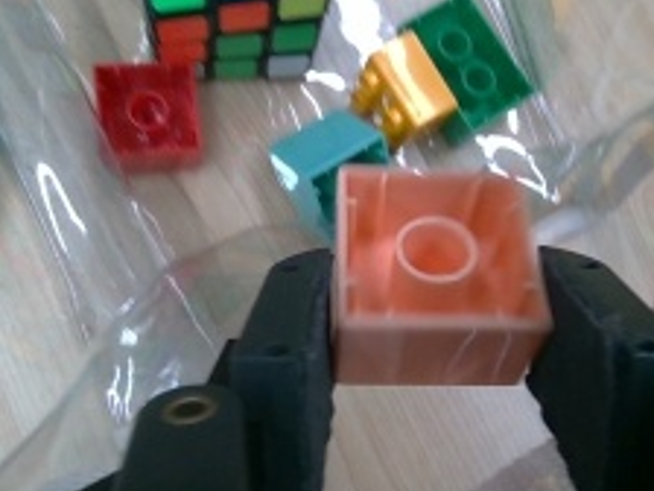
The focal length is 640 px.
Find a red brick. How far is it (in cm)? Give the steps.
Position in the image: (144, 109)
Endpoints: (147, 62), (147, 170)
Size in the image = 170 − 62 = 108 px
Actual size ≈ 3.6 cm
Distance = focal length × actual size / size in the image = 640 × 3.6 / 108 = 21.3 cm
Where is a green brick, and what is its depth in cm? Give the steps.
Position in the image: (471, 42)
Endpoints: (427, 9), (493, 119)
Size in the image = √((493 − 427)² + (119 − 9)²) = 128 px
Actual size ≈ 4.7 cm
Distance = focal length × actual size / size in the image = 640 × 4.7 / 128 = 23.5 cm
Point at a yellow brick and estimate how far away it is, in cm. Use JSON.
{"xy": [407, 86], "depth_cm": 21.8}
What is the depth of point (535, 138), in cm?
26.3
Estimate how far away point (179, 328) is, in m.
0.220
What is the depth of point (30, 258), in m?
0.213
